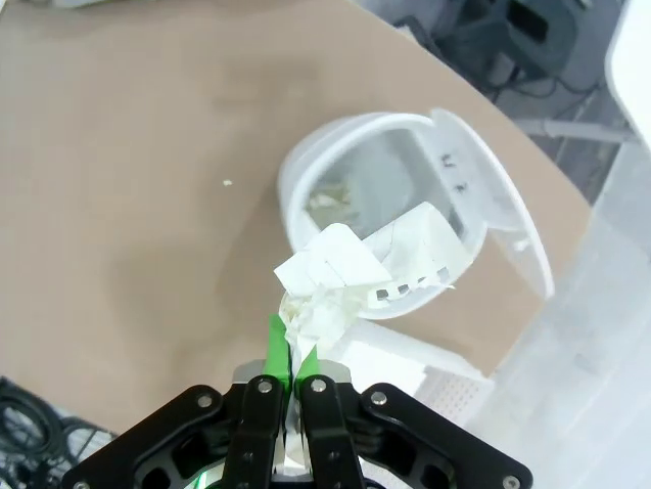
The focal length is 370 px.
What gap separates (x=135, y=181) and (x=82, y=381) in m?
0.27

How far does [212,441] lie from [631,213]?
181.1 centimetres

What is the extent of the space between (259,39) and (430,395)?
0.47 metres

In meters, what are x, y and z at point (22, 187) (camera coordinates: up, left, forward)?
(0.062, 0.322, 0.298)

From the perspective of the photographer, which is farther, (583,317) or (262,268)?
(583,317)

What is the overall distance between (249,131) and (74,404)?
1.389ft

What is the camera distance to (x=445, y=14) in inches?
43.60

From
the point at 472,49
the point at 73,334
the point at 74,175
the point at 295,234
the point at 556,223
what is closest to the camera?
the point at 295,234

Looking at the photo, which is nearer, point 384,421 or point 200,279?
point 384,421

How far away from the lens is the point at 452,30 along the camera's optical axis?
41.98 inches

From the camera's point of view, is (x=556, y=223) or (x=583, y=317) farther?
(x=583, y=317)

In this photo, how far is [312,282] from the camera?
0.449ft

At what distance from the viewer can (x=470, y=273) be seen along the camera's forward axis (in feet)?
1.39

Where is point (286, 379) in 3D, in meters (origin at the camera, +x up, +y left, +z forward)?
(-0.042, 0.012, 0.111)

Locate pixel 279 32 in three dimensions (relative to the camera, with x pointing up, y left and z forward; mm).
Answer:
(196, 42, 304)

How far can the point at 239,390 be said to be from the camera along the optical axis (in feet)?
0.34

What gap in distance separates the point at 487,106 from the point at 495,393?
5.056 ft

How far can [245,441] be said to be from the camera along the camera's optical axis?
0.08m

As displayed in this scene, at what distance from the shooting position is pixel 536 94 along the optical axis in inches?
49.24

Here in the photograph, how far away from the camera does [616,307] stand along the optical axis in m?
1.16

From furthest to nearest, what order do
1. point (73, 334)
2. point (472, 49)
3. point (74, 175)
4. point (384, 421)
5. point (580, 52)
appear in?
point (580, 52) > point (472, 49) > point (73, 334) > point (74, 175) > point (384, 421)

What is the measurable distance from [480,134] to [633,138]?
1.848ft

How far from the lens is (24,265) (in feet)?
1.06
